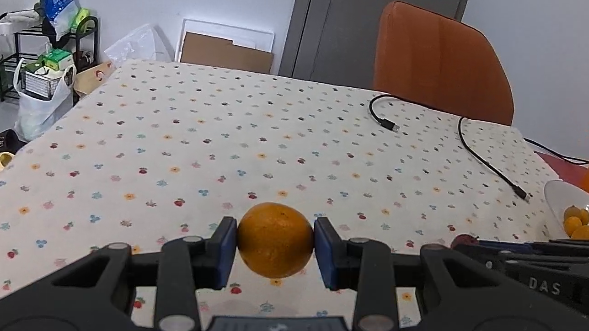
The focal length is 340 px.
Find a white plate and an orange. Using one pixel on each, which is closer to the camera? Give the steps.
White plate: at (561, 194), depth ≈ 31.6 cm
Orange: at (274, 234), depth ≈ 13.3 cm
Compare the depths: 13.3 < 31.6
Closer to the camera: orange
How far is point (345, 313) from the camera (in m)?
0.184
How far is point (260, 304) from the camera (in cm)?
18.0
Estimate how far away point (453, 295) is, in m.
0.065
